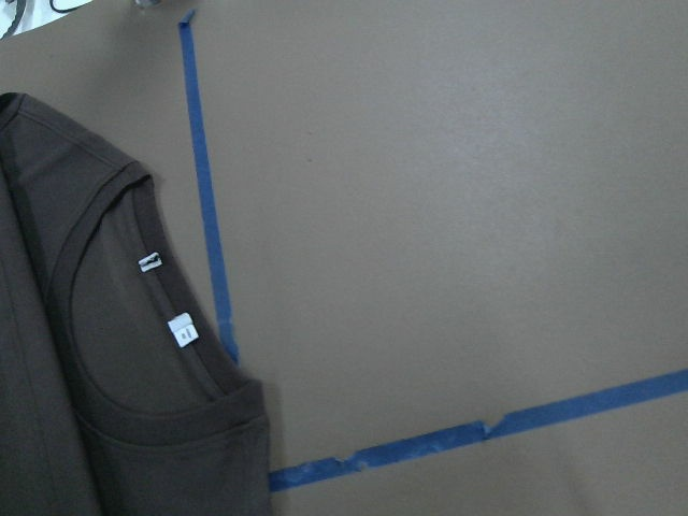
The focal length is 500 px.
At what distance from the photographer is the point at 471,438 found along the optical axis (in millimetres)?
253

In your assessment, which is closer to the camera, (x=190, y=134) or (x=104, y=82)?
(x=190, y=134)

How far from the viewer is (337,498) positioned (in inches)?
9.99

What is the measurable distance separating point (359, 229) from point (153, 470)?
0.18m

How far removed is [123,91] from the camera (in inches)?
15.29

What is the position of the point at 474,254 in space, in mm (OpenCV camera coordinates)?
(75, -1, 288)

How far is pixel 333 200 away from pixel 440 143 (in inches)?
3.04

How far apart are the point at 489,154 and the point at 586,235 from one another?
2.97 inches

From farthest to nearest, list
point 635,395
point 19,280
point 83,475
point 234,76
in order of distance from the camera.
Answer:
point 234,76 → point 19,280 → point 83,475 → point 635,395

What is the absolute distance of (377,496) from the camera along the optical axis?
250 millimetres

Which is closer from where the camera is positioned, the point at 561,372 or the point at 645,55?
the point at 561,372

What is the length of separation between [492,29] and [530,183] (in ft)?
0.40

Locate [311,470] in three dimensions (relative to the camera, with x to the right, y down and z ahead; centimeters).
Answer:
(-1.8, 11.3, 26.2)

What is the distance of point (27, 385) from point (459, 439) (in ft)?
0.86

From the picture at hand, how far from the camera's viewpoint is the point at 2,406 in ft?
1.01

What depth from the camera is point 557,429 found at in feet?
0.81

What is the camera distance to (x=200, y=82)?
376mm

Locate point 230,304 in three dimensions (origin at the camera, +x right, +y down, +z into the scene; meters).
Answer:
(-0.071, 0.030, 0.306)

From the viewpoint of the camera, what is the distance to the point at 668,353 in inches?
9.85

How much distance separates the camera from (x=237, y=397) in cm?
28.1

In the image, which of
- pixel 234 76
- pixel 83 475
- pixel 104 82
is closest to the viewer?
pixel 83 475

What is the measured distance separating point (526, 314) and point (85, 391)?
264 mm

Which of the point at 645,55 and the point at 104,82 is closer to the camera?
the point at 645,55
